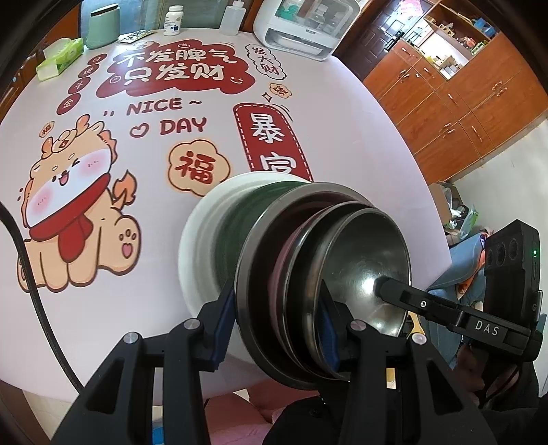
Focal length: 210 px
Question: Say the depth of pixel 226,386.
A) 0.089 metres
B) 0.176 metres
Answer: B) 0.176 metres

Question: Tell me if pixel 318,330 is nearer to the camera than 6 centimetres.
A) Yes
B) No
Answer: B) No

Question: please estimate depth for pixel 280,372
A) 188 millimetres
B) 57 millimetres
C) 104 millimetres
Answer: C) 104 millimetres

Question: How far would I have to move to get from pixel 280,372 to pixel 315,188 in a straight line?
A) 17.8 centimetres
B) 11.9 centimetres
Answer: B) 11.9 centimetres

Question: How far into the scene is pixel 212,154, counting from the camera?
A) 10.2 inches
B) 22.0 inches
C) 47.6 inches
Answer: A) 10.2 inches

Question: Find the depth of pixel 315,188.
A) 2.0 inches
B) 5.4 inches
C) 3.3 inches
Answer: B) 5.4 inches

